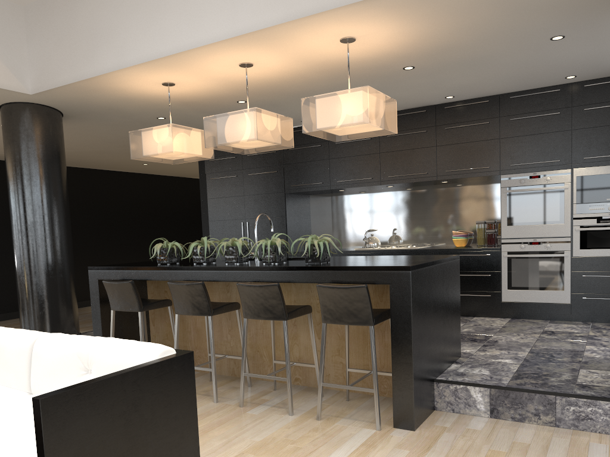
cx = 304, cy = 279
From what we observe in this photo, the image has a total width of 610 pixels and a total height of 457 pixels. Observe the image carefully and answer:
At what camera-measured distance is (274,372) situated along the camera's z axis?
397cm

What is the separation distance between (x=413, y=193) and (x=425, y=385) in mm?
4084

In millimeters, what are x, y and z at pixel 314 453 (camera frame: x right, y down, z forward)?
(58, 1035, 3109)

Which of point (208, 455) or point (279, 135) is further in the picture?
point (279, 135)

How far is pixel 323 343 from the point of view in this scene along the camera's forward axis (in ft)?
11.9

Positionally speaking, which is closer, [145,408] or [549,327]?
[145,408]

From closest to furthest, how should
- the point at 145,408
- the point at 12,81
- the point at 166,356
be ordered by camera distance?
the point at 145,408, the point at 166,356, the point at 12,81

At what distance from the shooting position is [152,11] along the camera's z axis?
13.7 feet

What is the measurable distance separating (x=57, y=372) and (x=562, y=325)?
4.80 metres

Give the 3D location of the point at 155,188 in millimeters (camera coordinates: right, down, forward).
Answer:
(-3388, -2044, 11939)

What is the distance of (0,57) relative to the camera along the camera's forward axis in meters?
4.82

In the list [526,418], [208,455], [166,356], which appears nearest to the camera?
[166,356]

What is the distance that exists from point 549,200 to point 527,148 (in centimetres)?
62

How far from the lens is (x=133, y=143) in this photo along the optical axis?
190 inches

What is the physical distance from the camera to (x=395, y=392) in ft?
11.2

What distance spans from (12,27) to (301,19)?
10.1 ft

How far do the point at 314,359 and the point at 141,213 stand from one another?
8578mm

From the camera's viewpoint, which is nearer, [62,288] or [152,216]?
[62,288]

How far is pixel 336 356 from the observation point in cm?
429

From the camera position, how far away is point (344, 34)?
12.6 feet

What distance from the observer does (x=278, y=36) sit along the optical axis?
3837 millimetres

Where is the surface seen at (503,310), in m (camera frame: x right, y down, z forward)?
(2.27, 0.36, 6.02)

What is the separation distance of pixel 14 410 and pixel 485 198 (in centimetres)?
576
